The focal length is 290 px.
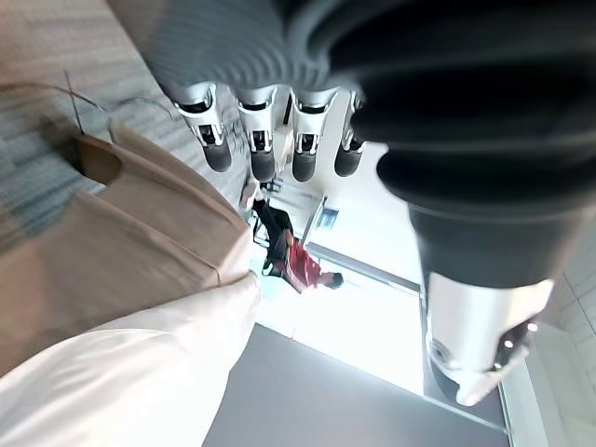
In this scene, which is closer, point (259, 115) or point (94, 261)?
point (259, 115)

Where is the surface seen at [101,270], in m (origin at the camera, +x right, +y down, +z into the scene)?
(-0.337, 0.051, 0.491)

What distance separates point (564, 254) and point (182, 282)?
54.5cm

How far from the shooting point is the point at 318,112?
0.137 metres

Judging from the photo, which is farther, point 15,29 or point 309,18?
point 15,29

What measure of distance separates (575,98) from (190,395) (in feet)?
1.717

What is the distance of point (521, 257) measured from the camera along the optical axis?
0.271 feet

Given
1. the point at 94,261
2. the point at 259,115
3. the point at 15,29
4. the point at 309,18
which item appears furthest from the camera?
the point at 15,29

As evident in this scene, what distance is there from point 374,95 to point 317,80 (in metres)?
0.017

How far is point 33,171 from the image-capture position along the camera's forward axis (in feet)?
2.265

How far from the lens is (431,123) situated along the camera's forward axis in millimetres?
63

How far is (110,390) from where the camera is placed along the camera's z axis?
0.354m

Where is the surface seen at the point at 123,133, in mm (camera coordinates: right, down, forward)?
(-452, -266, 736)

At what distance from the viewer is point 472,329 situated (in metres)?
0.104

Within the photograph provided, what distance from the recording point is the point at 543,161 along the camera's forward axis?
0.202 feet

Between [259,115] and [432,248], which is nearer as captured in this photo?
[432,248]

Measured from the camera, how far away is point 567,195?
0.061 metres

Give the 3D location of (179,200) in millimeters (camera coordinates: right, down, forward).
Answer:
(-288, -91, 675)

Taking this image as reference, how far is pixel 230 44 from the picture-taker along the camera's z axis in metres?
0.069

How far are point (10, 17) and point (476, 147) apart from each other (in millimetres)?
862

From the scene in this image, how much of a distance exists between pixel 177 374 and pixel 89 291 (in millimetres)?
194

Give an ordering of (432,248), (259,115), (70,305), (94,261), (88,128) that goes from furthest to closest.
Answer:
(88,128)
(94,261)
(70,305)
(259,115)
(432,248)

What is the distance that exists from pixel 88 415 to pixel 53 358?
0.080m
